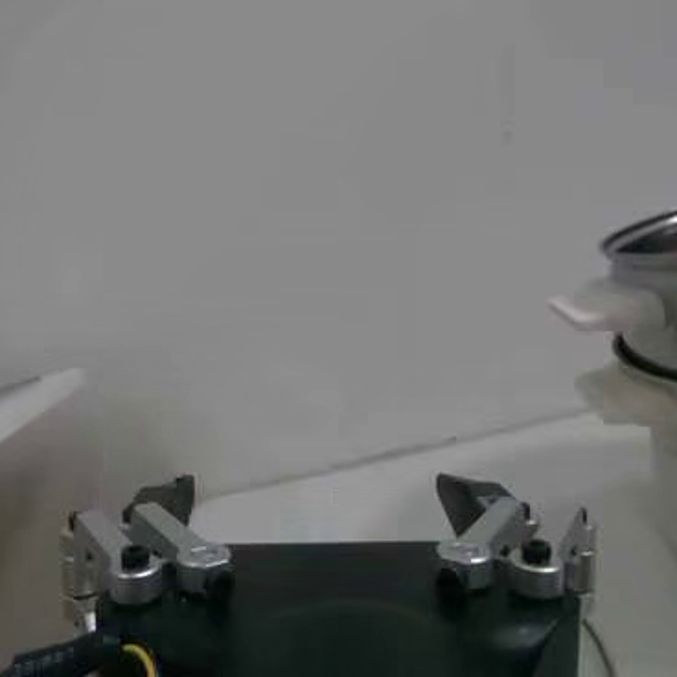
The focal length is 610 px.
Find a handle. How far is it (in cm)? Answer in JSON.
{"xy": [613, 306], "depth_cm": 35.1}
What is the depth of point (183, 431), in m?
0.75
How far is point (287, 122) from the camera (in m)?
0.67
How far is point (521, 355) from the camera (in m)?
0.69
